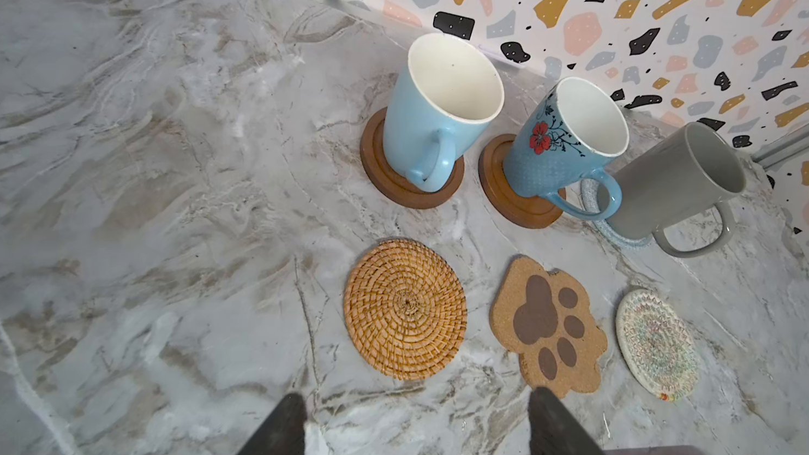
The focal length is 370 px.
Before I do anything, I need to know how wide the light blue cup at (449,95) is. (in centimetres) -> That'd be about 7 cm.
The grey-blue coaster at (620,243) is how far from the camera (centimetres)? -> Estimated at 43 cm.
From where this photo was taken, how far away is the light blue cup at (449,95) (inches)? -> 13 in.
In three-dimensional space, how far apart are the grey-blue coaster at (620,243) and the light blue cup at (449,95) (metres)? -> Straight line: 0.27 m.
